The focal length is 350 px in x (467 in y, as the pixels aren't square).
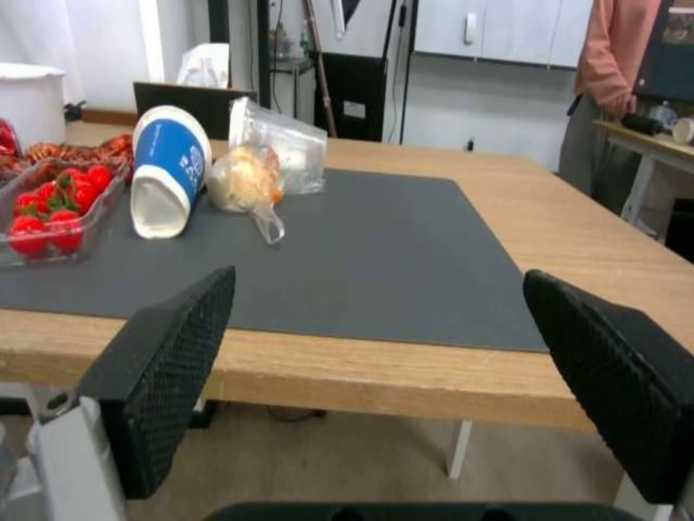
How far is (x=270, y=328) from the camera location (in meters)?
0.266

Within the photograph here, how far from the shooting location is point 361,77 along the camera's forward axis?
2.612 m

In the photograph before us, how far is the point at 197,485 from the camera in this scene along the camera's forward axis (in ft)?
3.205

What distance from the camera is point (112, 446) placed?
6.7cm

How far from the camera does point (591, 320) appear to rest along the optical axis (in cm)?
9.0

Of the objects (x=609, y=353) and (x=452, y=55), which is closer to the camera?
(x=609, y=353)

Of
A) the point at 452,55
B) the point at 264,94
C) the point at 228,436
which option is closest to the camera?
the point at 228,436

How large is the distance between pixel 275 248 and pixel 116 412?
0.307 m

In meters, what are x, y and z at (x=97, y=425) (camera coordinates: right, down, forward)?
(-0.045, 0.022, 0.062)

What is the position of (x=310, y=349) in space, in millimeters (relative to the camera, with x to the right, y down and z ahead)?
(-28, 48, 253)

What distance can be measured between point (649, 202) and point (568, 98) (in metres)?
1.876

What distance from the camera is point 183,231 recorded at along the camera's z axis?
38.4 cm

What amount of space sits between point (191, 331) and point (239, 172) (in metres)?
0.351

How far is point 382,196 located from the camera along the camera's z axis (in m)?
0.523

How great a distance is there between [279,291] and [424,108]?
2.762 metres

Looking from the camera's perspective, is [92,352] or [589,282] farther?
[589,282]

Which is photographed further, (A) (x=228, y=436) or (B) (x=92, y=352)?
(A) (x=228, y=436)

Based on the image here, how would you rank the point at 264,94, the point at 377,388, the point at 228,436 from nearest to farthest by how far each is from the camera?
the point at 377,388, the point at 228,436, the point at 264,94

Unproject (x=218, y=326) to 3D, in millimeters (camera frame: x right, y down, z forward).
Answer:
(-39, 15, 105)

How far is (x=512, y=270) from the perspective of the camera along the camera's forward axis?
36.6 centimetres

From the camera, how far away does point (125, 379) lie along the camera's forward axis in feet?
0.224

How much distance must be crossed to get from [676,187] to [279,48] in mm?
1707

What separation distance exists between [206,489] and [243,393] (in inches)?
35.66
